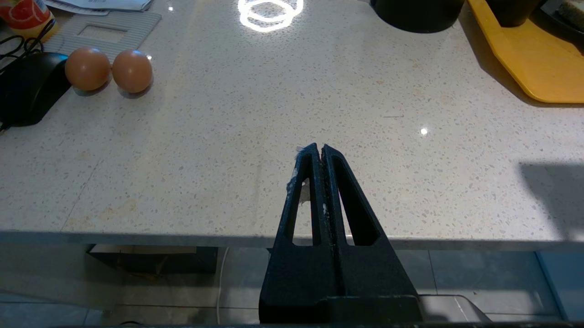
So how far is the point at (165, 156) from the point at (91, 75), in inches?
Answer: 6.1
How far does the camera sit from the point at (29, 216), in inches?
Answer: 11.5
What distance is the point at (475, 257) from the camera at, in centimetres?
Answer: 109.0
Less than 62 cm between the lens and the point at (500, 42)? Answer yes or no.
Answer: yes
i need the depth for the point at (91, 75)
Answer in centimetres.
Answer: 36.7
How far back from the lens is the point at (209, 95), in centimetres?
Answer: 37.8
